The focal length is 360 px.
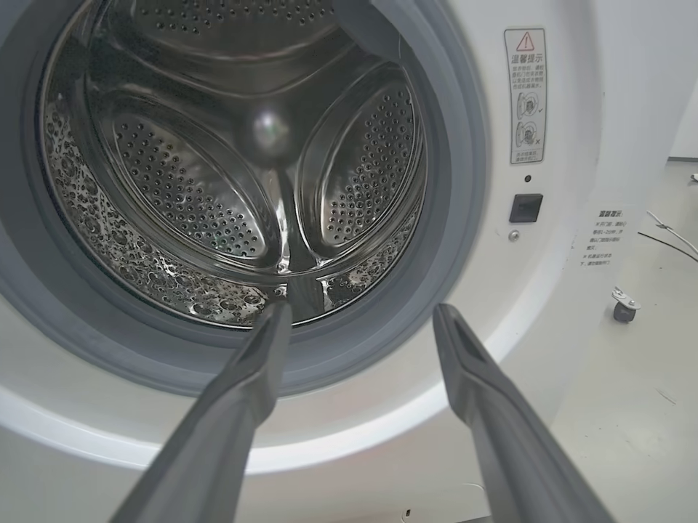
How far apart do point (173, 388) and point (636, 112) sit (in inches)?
14.46

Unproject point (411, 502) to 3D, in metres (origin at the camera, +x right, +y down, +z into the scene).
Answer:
(0.067, 0.259, 0.380)

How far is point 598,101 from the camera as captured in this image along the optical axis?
194 mm

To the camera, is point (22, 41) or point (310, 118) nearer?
point (22, 41)

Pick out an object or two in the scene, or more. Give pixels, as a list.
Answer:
- drum (230, 181)

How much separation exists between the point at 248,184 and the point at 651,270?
1.27 m

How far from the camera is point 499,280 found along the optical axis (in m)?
0.27

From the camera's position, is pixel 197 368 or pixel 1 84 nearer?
pixel 1 84

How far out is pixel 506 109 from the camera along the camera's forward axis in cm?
20.4

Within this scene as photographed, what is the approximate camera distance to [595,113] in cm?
19.8

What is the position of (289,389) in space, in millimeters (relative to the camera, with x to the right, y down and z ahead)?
(-47, 105, 294)

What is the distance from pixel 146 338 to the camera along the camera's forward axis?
0.28 meters

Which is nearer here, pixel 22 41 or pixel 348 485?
pixel 22 41

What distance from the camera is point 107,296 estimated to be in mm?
273

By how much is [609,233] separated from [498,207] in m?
0.08

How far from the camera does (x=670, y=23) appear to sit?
17.5 cm

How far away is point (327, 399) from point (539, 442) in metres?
0.27

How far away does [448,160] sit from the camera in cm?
21.5
